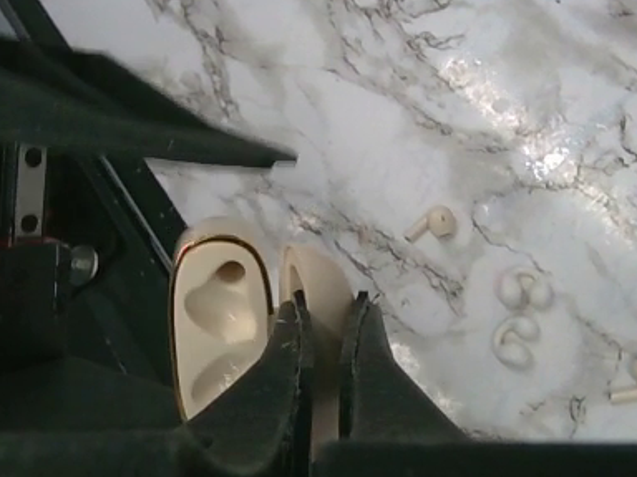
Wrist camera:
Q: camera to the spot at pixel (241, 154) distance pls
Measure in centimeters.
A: 15.7 centimeters.
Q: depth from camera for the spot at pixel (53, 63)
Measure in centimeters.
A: 17.9 centimeters.
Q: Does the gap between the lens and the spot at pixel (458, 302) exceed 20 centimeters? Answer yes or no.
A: Yes.
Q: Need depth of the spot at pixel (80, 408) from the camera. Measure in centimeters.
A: 17.2 centimeters.
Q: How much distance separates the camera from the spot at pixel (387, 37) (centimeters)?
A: 41.2 centimeters.
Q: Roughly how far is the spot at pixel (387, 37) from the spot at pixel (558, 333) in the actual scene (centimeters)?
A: 21.1 centimeters.
